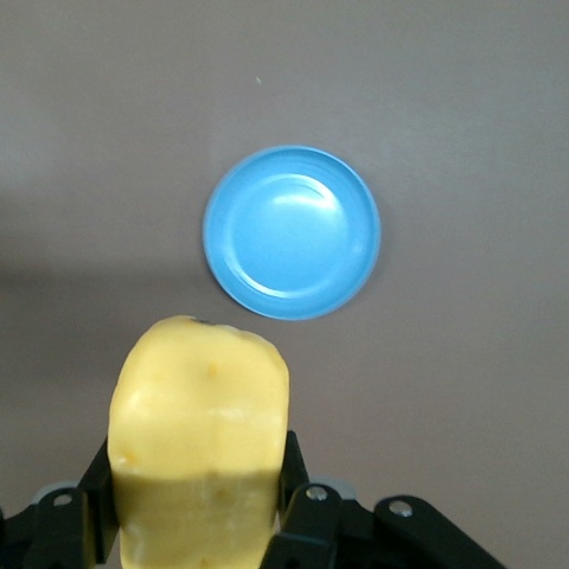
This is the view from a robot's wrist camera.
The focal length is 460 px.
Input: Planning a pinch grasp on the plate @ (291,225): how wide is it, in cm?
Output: Roughly 20.1 cm.
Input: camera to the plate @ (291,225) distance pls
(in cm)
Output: Looks like 53.8 cm.
